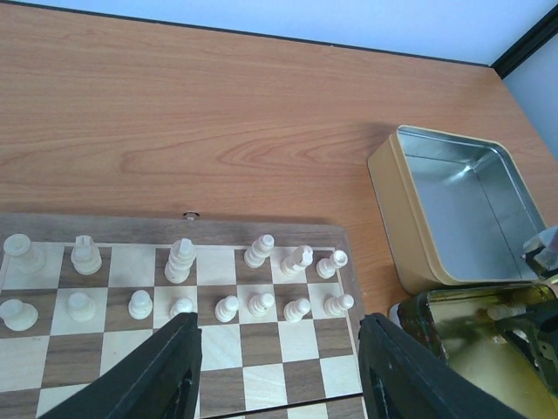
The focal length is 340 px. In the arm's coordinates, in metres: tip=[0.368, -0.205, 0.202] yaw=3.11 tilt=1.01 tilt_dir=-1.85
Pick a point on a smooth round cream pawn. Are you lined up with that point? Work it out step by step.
Smooth round cream pawn: pixel (140, 305)
Spot straight below the gripper: (188, 381)
Error right in the image ≈ -0.041 m
Error up in the image ≈ 0.041 m
Image right, in the arm's axes = (cos(yaw), sin(yaw)) = (cos(3.11), sin(3.11)) = (-1.000, 0.032)
Image up, in the arm's axes = (-sin(yaw), cos(yaw)) = (-0.032, -1.000)
Move = error right × image right + error up × image up = -0.041 × (-1.000, 0.032) + 0.041 × (-0.032, -1.000) = (0.040, -0.042) m
New position = tip + move = (0.368, -0.205) + (0.040, -0.042) = (0.408, -0.247) m
Distance to move = √(0.040² + (-0.042)²) = 0.058 m
Lined up (within 0.02 m)? 0.058 ≥ 0.02, so no
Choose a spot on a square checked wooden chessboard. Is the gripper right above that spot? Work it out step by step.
Square checked wooden chessboard: pixel (264, 362)
Spot straight below the gripper: (188, 381)
Error right in the image ≈ 0.050 m
Error up in the image ≈ 0.013 m
Image right, in the arm's axes = (cos(yaw), sin(yaw)) = (cos(3.11), sin(3.11)) = (-1.000, 0.032)
Image up, in the arm's axes = (-sin(yaw), cos(yaw)) = (-0.032, -1.000)
Move = error right × image right + error up × image up = 0.050 × (-1.000, 0.032) + 0.013 × (-0.032, -1.000) = (-0.050, -0.011) m
New position = tip + move = (0.368, -0.205) + (-0.050, -0.011) = (0.318, -0.216) m
Distance to move = √((-0.050)² + (-0.011)²) = 0.051 m
Lined up (within 0.02 m)? 0.051 ≥ 0.02, so no
